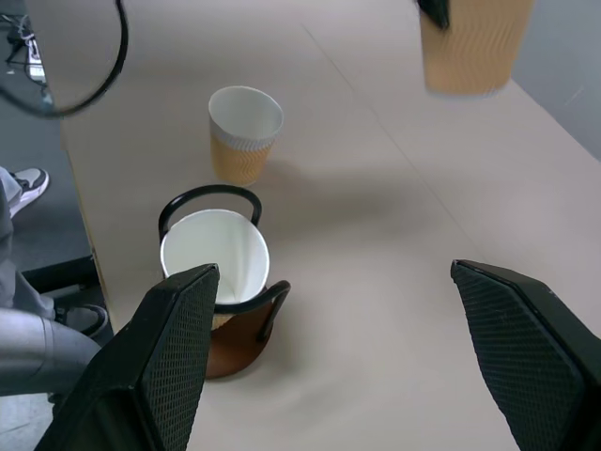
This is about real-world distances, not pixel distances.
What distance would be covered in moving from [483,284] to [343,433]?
0.252m

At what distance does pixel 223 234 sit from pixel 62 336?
415 mm

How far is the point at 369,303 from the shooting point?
1.184 feet

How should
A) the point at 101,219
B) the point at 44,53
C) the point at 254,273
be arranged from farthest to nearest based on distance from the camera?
the point at 44,53, the point at 101,219, the point at 254,273

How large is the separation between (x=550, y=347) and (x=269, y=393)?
0.261m

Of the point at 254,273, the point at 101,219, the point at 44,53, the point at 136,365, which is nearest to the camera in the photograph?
the point at 136,365

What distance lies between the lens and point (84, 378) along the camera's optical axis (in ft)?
0.198

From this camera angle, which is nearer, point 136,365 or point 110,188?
point 136,365

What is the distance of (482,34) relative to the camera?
21.6 centimetres

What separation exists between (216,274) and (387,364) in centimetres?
27.2

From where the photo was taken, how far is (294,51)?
569 millimetres

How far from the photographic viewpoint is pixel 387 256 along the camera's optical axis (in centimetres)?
39.9

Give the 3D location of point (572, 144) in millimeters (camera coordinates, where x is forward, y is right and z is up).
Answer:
(644, 468, 147)

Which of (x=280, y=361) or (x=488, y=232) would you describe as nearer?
(x=280, y=361)

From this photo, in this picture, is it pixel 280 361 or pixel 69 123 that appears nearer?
pixel 280 361

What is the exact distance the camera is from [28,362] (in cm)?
46.9

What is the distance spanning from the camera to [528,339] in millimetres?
71

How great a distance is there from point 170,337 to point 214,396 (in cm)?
24.0

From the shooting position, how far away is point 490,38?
218 mm

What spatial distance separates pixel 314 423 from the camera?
291 millimetres

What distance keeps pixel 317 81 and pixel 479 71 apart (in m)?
0.342

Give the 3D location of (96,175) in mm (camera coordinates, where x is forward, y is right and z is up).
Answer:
(366, -202, 53)

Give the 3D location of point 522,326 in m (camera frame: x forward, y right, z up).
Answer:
(0.073, 0.043, -0.019)
